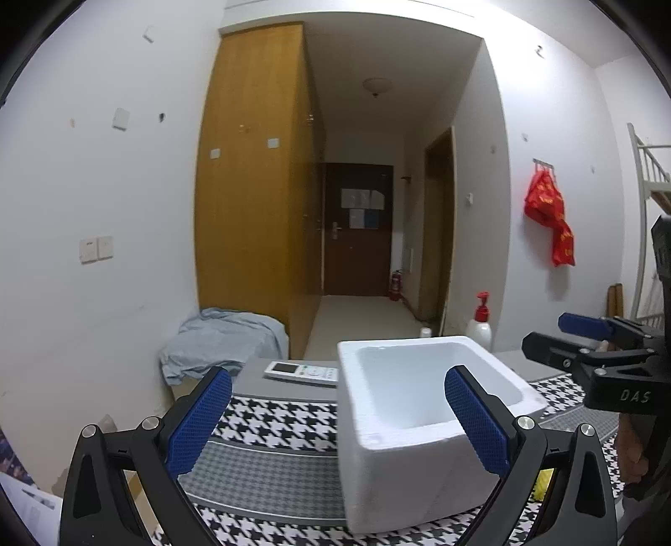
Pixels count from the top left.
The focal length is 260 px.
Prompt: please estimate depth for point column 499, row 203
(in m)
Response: 1.309 m

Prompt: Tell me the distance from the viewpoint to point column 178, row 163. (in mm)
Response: 1072 mm

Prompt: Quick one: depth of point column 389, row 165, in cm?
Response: 358.8 cm

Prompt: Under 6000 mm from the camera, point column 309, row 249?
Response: yep

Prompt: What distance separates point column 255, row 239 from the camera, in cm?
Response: 137.4 cm

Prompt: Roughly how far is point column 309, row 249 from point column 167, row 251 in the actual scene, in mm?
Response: 1450 mm

